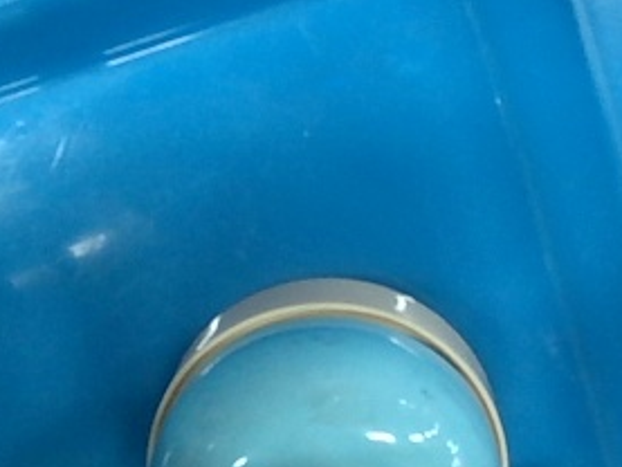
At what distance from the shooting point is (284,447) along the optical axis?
12.8 centimetres

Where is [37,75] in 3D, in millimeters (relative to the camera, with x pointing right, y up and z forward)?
(-46, 27, 151)

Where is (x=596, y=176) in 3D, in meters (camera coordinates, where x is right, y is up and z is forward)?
(0.044, 0.009, 0.130)

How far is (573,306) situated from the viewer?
0.15m

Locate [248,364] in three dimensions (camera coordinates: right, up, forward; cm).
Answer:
(-1.0, -2.0, 13.8)

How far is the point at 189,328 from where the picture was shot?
163 millimetres

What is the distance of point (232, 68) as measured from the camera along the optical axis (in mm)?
151

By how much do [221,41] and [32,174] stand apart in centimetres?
4.1

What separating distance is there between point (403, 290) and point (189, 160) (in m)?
0.04

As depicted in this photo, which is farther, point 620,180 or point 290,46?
point 290,46

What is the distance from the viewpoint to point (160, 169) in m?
0.16

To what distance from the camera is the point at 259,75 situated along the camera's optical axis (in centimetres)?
15.1

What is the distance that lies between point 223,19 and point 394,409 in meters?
0.07

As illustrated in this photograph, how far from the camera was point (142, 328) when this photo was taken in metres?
0.16

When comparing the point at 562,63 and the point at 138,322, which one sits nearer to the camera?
the point at 562,63

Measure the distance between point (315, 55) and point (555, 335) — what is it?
2.63 inches

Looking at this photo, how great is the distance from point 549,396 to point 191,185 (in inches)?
3.00

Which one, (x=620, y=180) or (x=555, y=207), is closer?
(x=620, y=180)

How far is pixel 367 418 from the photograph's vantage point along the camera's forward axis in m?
0.13

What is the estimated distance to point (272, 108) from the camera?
0.15m

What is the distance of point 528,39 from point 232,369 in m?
0.07
